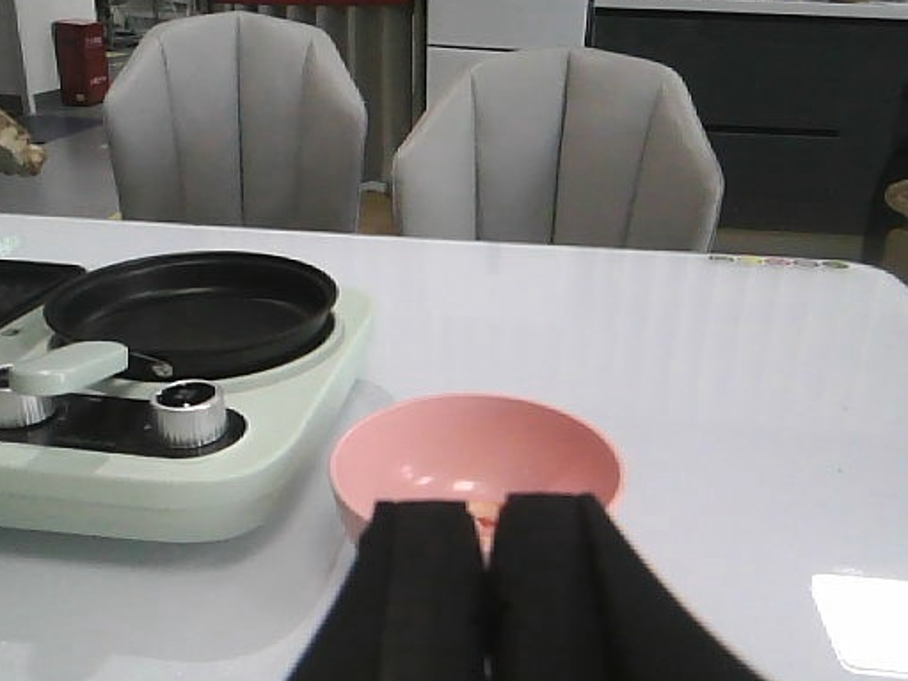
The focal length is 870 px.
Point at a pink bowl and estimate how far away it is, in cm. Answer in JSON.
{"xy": [477, 450], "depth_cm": 44.0}
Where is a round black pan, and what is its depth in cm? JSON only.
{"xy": [224, 313], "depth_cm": 55.2}
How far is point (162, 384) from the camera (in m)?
0.45
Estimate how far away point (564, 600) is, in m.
0.09
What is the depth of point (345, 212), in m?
1.73
